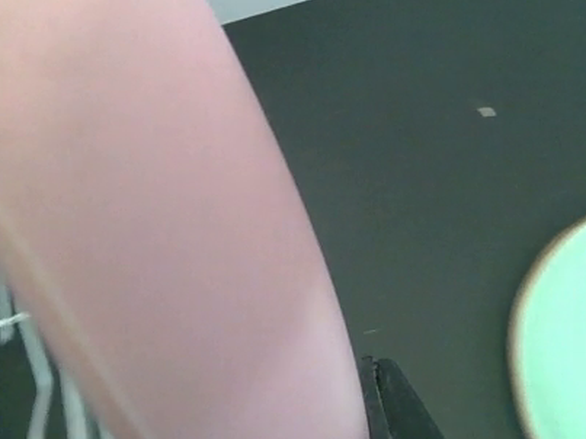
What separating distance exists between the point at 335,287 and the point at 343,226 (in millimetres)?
39

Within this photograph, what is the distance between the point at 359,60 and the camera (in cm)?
40.6

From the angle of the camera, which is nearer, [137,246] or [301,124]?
[137,246]

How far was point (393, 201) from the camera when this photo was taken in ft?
1.17

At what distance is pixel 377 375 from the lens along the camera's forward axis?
85 mm

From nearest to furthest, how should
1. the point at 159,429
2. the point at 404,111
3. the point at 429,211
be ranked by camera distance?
the point at 159,429 < the point at 429,211 < the point at 404,111

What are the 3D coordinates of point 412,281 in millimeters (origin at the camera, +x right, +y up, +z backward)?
(70, -36, -333)

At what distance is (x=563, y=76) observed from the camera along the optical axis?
0.39 metres

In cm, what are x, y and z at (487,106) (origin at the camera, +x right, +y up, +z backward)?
(13.3, 7.7, -38.2)

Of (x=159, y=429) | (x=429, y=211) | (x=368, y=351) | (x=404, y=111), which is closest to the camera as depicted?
(x=159, y=429)

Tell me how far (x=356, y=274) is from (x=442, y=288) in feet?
0.17

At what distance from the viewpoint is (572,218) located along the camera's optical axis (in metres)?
0.34

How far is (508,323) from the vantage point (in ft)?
1.05

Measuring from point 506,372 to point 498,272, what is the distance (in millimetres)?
58

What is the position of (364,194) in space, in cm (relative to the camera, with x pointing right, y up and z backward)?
(4.5, 1.6, -36.0)

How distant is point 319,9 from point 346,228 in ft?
0.61

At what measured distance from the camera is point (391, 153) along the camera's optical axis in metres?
0.37

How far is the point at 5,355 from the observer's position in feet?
1.07

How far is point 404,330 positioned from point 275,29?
24.2 cm

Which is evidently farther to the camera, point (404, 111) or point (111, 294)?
point (404, 111)

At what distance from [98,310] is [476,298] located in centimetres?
30.1

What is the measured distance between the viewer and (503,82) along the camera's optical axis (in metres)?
0.39

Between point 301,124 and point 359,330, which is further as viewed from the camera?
point 301,124
